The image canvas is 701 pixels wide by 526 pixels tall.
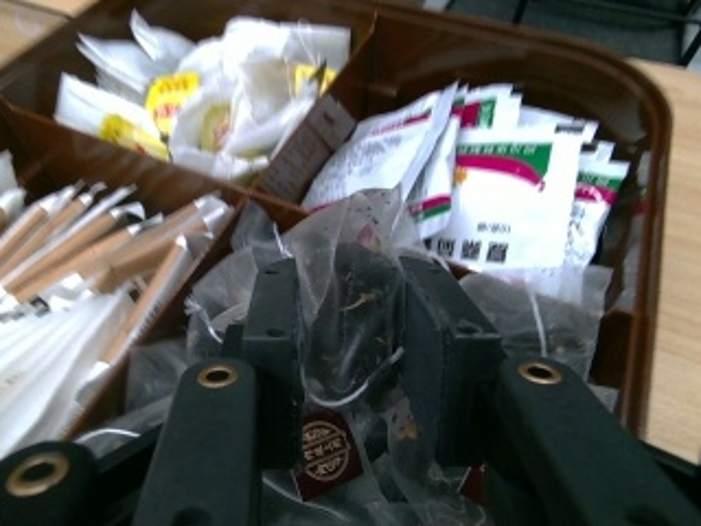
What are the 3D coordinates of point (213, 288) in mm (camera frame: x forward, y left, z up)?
(122, 36, -7)

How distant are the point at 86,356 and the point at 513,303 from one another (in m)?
0.124

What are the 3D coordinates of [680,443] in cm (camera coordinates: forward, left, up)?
(17.7, -11.5, -6.3)

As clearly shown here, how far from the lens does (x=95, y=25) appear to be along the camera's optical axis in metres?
0.220

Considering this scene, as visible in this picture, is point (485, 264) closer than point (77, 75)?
Yes

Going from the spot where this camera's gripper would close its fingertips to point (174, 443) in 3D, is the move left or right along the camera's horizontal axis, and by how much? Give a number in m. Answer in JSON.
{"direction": "left", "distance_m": 0.019}

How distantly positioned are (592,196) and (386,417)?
13.5 cm

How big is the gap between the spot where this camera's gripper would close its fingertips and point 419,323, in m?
0.029

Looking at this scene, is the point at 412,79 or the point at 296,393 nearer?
the point at 296,393

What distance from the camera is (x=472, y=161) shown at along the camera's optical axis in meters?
0.192

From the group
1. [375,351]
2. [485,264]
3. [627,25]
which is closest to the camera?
[375,351]

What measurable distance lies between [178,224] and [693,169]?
258 millimetres

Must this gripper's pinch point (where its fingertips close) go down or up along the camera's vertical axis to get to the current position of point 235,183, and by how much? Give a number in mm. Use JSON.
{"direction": "up", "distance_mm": 38}

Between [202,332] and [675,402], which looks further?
[675,402]

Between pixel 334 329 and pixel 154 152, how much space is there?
0.140 meters

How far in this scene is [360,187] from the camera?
192 millimetres

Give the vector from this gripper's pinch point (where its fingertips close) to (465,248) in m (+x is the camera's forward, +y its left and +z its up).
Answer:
(0.064, -0.042, 0.012)

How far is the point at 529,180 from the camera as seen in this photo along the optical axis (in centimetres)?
18.2

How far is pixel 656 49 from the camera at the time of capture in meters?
1.521

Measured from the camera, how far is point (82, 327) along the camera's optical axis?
13.3 cm

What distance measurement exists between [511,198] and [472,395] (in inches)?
4.68

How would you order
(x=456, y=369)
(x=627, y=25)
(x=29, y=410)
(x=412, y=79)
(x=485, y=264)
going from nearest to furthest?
(x=456, y=369), (x=29, y=410), (x=485, y=264), (x=412, y=79), (x=627, y=25)

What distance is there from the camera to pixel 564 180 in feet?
0.590

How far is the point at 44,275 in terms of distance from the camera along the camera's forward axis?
6.17 inches

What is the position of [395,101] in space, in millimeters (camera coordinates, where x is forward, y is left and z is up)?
(257, -23, 86)

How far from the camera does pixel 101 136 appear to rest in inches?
7.65
